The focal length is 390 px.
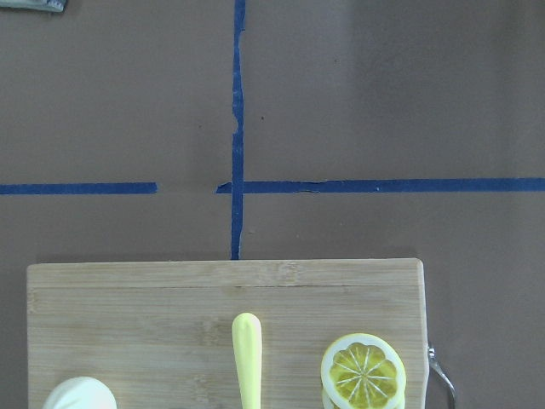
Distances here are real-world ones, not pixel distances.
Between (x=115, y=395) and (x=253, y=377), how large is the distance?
0.402ft

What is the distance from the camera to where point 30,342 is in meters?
0.342

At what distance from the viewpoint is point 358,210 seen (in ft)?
1.018

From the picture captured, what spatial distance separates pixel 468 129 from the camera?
0.297 metres

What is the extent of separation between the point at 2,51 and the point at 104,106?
126 mm

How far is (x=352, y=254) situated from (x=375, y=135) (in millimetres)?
95

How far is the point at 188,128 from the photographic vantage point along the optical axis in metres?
0.339

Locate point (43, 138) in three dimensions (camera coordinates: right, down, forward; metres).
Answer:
(-0.215, -0.060, 0.366)

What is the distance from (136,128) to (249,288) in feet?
0.566

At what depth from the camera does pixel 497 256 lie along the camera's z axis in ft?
0.954

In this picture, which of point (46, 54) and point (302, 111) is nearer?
point (302, 111)

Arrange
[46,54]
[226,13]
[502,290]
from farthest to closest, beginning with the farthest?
[46,54] → [226,13] → [502,290]

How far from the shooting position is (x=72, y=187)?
1.178ft

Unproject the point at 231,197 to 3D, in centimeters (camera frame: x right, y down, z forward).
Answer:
(-3.6, -0.5, 33.0)

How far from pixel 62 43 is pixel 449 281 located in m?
0.395

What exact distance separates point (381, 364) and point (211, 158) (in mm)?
207

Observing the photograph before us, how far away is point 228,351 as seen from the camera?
0.308 meters

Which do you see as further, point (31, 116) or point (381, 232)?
point (31, 116)

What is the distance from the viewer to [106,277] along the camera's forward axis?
0.331 meters

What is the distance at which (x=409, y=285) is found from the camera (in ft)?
0.940

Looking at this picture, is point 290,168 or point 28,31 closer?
point 290,168

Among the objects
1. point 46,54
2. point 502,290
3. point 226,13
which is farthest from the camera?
point 46,54

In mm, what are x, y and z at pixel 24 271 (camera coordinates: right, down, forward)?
(-232, 63, 365)
